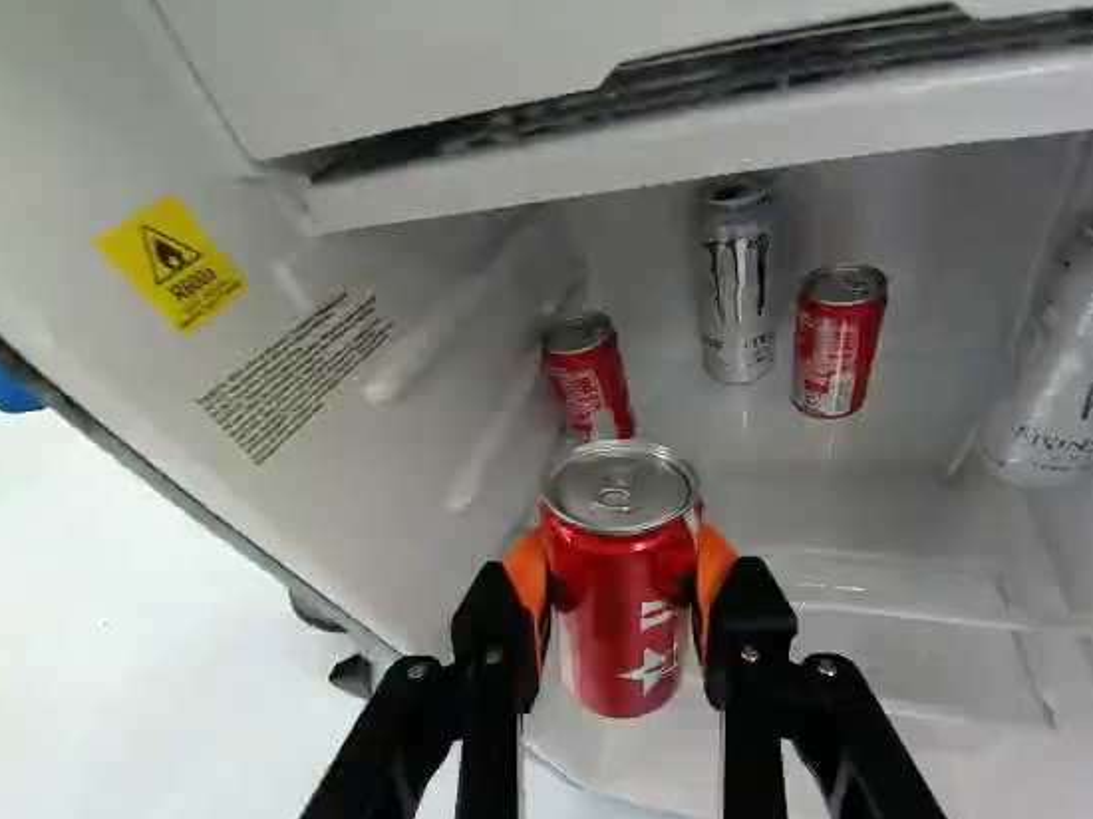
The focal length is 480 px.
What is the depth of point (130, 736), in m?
0.751
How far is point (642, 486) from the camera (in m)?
0.179
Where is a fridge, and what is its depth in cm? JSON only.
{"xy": [460, 160], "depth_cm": 14.3}
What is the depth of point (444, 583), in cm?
27.4
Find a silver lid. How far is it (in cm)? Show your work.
Location: (619, 488)
Opposite edges: (545, 487), (696, 487)
Apparent size = 696 - 545 = 151 px
True size ≈ 5.5 cm
Distance = focal length × true size / apparent size = 480 × 5.5 / 151 = 17.5 cm
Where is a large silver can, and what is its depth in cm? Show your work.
Location: (732, 299)
Opposite edges: (700, 280), (768, 280)
Apparent size = 768 - 700 = 68 px
True size ≈ 5.2 cm
Distance = focal length × true size / apparent size = 480 × 5.2 / 68 = 36.7 cm
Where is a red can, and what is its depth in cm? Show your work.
Location: (843, 295)
Opposite edges: (830, 417), (846, 265)
Apparent size = √((846 - 830)² + (417 - 265)²) = 153 px
True size ≈ 11.3 cm
Distance = focal length × true size / apparent size = 480 × 11.3 / 153 = 35.5 cm
